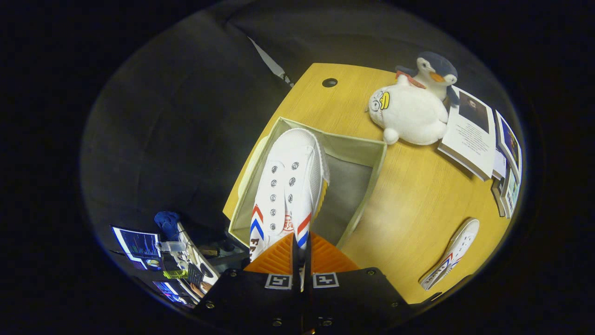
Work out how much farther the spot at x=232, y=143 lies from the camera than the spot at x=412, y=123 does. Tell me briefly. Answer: Just about 570 mm.
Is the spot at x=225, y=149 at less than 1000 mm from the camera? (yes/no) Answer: yes
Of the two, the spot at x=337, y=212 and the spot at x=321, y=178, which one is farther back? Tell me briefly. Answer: The spot at x=337, y=212 is further away.
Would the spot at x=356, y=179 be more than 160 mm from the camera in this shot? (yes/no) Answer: yes
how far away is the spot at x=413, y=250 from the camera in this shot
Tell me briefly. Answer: Estimated at 246 mm.
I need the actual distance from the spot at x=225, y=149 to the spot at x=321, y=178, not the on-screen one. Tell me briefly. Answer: Roughly 821 mm in a straight line.
